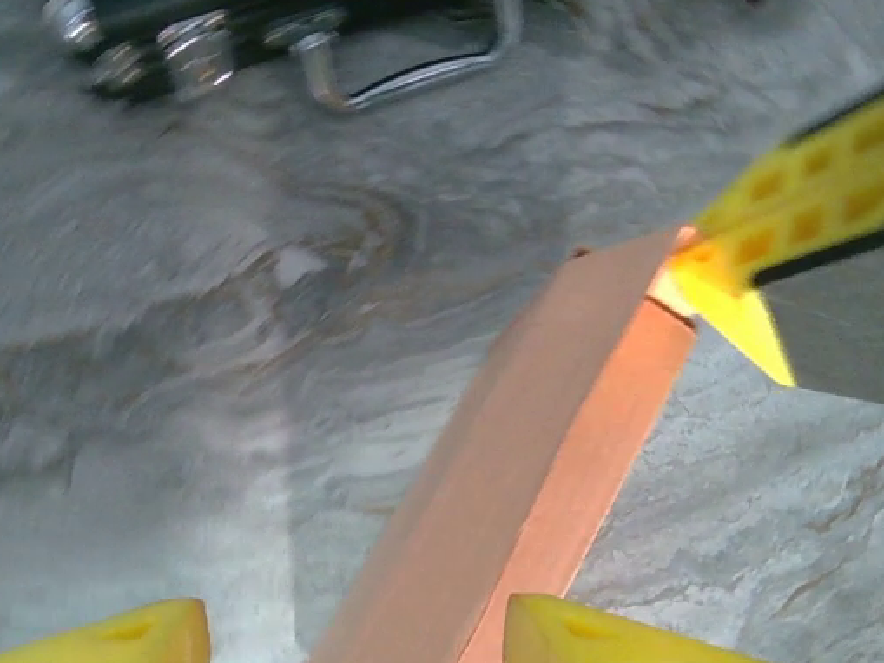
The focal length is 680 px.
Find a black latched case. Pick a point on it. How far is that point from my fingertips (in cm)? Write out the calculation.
Where the fingertips would meet: pixel (353, 634), depth ≈ 9.3 cm
Black latched case: pixel (164, 28), depth ≈ 27.5 cm
Forward = object depth - fingertip depth = 27.5 - 9.3 = 18.2 cm
Right of the fingertips ≈ -7.4 cm
Down from the fingertips ≈ -17.7 cm
Total distance = sqrt(forward^2 + right^2 + down^2) = sqrt(18.2^2 + (-7.4)^2 + (-17.7)^2) = 26.4 cm
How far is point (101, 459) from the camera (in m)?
0.280
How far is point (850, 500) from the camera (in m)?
0.284
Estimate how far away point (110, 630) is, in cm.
8.0
